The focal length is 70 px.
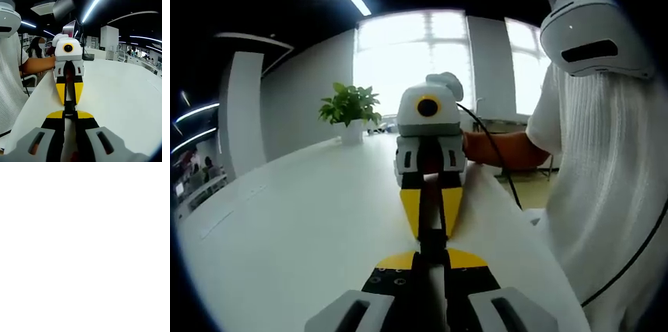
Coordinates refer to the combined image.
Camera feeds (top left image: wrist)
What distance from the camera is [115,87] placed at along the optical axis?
22.7cm

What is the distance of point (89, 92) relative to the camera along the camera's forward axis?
198mm

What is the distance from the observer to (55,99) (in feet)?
0.521

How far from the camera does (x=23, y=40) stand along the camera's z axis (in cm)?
351.5

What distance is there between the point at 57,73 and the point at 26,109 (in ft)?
0.391

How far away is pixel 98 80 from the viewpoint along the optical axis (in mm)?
262

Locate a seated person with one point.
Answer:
[35, 47]

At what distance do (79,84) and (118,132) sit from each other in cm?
13.5

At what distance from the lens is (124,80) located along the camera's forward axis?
0.284 metres

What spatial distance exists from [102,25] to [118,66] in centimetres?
562.4

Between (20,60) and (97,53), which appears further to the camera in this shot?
(97,53)

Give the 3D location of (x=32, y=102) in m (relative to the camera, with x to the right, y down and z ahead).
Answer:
(-0.113, 0.053, 0.138)

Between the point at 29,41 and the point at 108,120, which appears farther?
the point at 29,41

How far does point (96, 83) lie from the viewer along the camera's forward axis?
242 millimetres

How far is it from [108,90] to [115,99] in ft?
0.147

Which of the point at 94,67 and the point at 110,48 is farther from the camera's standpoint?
the point at 110,48

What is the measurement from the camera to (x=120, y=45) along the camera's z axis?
4995 mm

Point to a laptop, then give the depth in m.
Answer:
(70,27), 0.678 m

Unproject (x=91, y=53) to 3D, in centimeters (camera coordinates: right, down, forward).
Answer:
(33.9, -83.5, 203.6)
